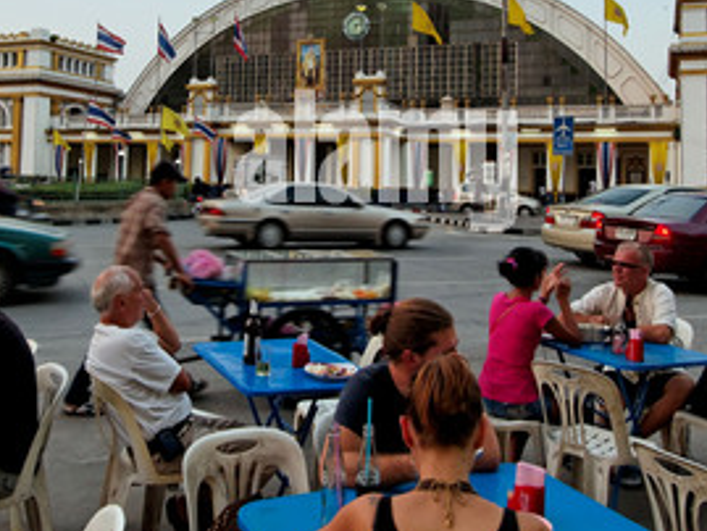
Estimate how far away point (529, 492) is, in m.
2.365
